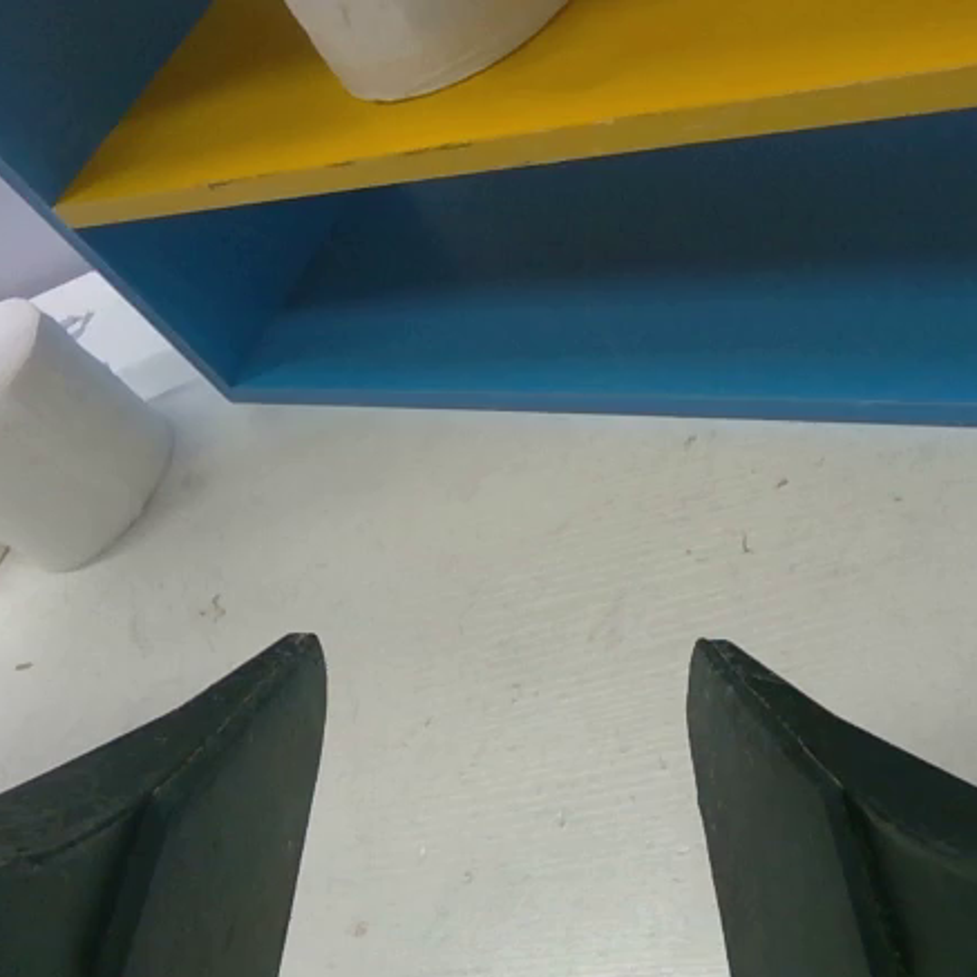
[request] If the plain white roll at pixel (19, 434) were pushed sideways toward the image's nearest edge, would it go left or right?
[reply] left
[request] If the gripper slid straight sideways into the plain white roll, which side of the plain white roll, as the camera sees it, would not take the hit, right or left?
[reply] left
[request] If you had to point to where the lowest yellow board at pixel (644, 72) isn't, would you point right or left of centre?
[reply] left
